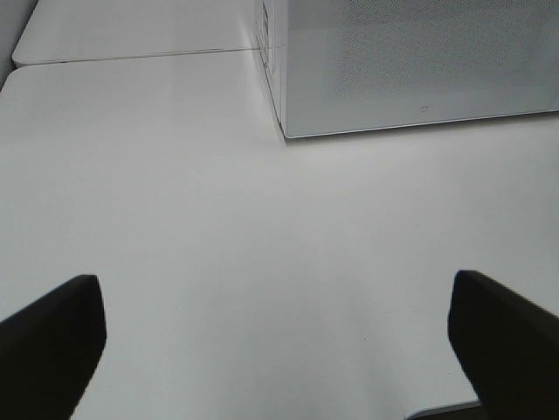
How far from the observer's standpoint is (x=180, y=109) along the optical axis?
1.907 ft

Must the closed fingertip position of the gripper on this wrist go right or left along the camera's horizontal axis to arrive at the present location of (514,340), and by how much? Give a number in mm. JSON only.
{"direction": "right", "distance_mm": 51}

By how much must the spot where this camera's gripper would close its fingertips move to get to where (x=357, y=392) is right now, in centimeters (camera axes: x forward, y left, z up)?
(21.2, -6.1, -12.2)

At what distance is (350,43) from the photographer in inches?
17.08

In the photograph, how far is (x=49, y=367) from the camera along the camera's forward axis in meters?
0.094

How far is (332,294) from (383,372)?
76 mm

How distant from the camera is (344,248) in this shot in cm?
42.1

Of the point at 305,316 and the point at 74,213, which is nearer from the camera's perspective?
the point at 305,316

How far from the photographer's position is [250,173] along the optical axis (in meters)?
0.495

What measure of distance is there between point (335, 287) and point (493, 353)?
29.7 cm

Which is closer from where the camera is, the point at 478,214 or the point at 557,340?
the point at 557,340

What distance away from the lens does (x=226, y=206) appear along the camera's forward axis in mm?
464

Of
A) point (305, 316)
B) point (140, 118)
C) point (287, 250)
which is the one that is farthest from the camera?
point (140, 118)

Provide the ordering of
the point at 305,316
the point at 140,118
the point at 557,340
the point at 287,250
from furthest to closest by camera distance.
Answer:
the point at 140,118 > the point at 287,250 > the point at 305,316 > the point at 557,340

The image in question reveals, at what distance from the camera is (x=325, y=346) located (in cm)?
35.8

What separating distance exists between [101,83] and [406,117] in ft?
1.413

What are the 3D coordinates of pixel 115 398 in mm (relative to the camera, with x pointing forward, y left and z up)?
(338, 126, -161)

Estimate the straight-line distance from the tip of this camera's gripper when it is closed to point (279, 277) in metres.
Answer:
0.286

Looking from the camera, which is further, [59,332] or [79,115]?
[79,115]

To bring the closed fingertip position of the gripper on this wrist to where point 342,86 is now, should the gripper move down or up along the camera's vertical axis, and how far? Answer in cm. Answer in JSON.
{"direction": "up", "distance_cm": 14.5}

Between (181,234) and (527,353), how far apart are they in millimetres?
382

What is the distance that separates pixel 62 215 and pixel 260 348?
10.36 inches

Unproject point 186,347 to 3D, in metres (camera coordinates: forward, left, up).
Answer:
(0.363, 0.076, -0.131)

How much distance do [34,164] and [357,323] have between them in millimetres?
417

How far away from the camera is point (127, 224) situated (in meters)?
0.453

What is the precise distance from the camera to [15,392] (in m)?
0.082

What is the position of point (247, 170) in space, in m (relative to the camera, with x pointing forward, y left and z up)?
(0.499, 0.035, 0.024)
